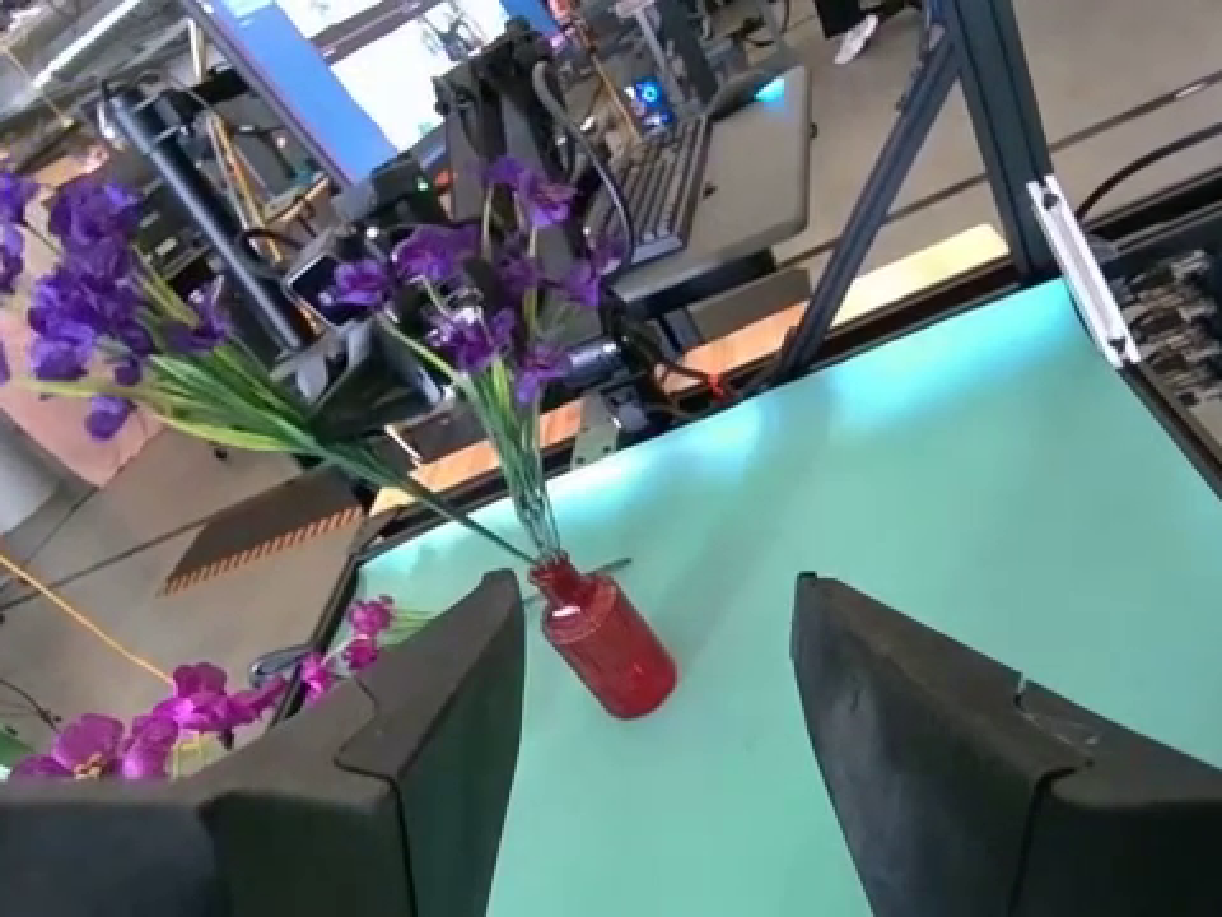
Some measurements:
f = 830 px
So in this shot, is the unlabelled red vase right or left of the metal bracket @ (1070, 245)?

Left

Is the unlabelled red vase wider than a width of 5 in?

Nope

